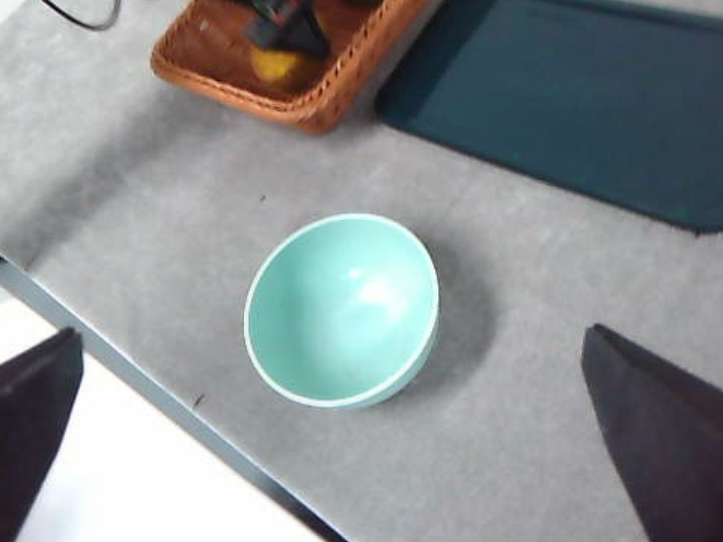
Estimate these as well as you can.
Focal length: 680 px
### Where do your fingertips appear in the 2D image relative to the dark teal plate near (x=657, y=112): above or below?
below

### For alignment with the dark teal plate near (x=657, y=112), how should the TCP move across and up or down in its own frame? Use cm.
21.6 centimeters to the right / 4.7 centimeters down

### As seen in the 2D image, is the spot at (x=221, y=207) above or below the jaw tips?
above

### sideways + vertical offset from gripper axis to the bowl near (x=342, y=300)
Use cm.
0.6 centimeters to the right / 16.3 centimeters down

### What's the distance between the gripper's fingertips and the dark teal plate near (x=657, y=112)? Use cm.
40.2 centimeters

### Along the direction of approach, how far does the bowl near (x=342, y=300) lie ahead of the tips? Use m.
0.289 meters

